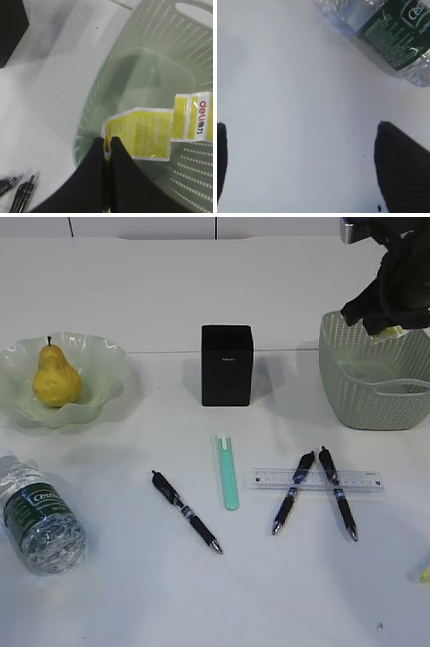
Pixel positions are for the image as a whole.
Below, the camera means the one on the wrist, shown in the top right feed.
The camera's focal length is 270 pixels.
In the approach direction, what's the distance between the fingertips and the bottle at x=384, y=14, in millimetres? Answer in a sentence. Projected onto the approach axis, the distance from the fingertips to the bottle at x=384, y=14 comes to 134 millimetres.
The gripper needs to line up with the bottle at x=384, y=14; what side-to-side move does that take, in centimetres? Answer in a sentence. The left/right gap between the gripper fingers and the bottle at x=384, y=14 measures 7.3 centimetres right.
